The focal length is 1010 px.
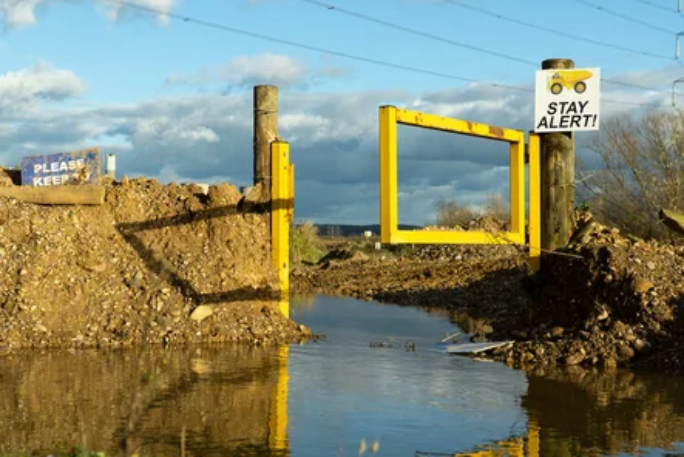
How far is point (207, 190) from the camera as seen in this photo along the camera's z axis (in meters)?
16.3

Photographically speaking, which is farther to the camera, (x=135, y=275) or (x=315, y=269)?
(x=315, y=269)

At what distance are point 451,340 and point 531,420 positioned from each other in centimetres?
597

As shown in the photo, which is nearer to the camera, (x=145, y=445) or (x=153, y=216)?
(x=145, y=445)

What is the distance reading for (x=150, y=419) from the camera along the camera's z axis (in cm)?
863

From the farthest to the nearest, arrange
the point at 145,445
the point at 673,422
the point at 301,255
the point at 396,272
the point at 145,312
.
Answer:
the point at 301,255
the point at 396,272
the point at 145,312
the point at 673,422
the point at 145,445

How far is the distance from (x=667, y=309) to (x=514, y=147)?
3.66 m

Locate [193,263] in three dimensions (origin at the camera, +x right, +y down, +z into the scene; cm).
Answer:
(-225, 53, 1537)

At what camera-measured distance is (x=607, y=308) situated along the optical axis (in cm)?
1371

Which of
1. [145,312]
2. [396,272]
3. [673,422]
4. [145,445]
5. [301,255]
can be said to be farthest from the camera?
[301,255]

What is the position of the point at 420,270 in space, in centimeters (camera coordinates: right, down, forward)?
(211, 114, 2724)

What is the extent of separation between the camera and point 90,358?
41.5 feet

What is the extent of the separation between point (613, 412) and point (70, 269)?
8.34 m

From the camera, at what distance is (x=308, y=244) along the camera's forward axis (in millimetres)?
37040

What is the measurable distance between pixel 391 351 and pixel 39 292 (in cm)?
500

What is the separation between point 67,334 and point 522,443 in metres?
7.78

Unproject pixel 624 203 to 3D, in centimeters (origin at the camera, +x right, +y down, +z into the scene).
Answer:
(905, -81, 3271)

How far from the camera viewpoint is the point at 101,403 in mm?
9455

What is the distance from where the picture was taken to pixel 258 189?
15832mm

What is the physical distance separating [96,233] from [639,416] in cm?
898

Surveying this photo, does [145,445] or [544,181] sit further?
[544,181]

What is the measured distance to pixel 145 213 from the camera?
15914 mm

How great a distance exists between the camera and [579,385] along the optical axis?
11.4m
